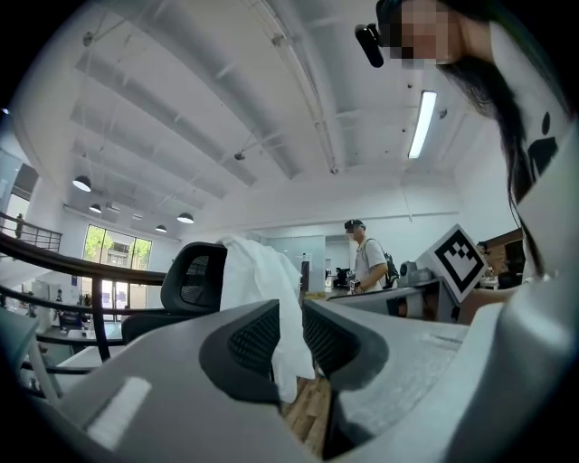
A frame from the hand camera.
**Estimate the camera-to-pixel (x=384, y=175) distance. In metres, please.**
Its depth is about 2.57 metres.

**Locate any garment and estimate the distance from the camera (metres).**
(x=261, y=281), 0.22 metres

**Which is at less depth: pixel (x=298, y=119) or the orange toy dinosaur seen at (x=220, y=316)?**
I can't answer that: there isn't an orange toy dinosaur in the photo.

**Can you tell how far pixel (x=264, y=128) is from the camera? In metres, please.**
Its depth is about 2.28 metres.

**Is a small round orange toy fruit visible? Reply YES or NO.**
NO

